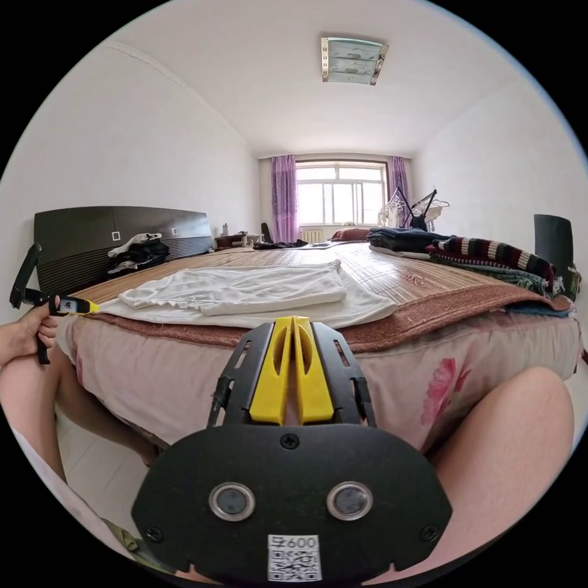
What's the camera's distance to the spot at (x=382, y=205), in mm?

4818 millimetres

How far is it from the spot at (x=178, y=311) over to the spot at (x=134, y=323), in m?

0.108 metres

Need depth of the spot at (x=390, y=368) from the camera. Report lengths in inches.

7.2 inches

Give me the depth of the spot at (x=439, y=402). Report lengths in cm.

13.8 centimetres

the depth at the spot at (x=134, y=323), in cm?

29.5 centimetres

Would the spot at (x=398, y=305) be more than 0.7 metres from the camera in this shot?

No

